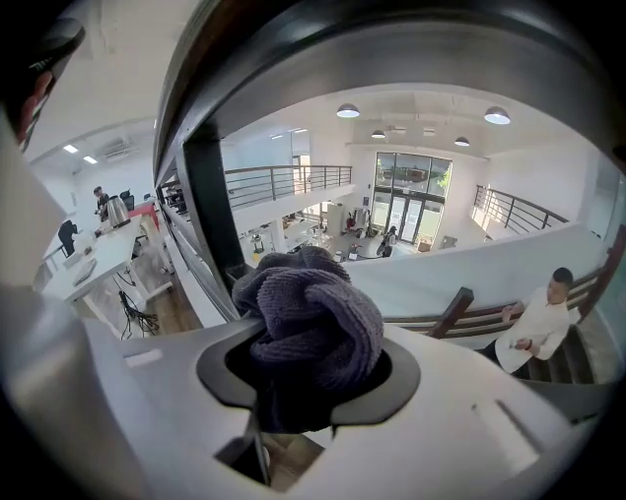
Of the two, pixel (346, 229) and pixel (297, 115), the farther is pixel (346, 229).
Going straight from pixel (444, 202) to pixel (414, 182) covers 1.36 m.
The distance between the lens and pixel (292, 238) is 4.22 m.
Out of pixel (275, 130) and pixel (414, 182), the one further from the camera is pixel (414, 182).
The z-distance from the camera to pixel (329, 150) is 4.41 m.
